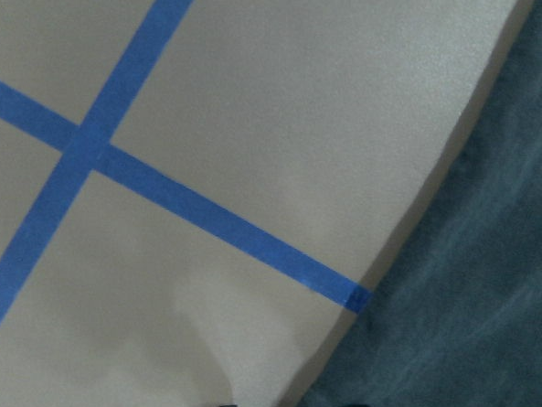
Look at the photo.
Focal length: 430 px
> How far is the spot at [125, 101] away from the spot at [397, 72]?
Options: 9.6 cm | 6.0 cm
9.6 cm
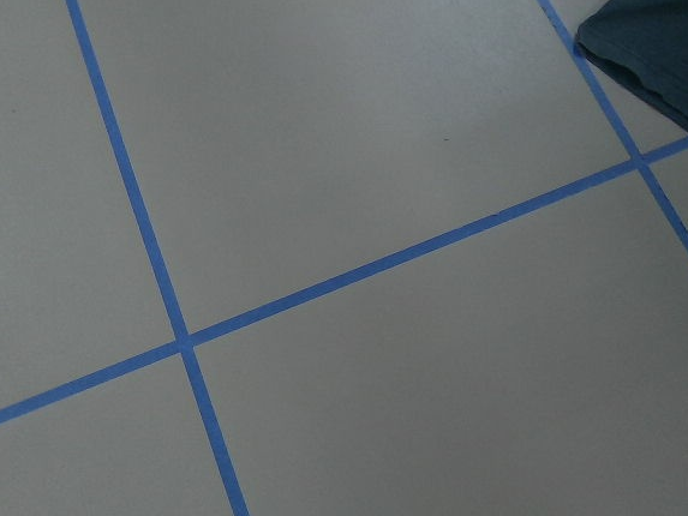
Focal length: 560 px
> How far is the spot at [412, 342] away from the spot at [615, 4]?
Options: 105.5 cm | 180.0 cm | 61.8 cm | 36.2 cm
36.2 cm
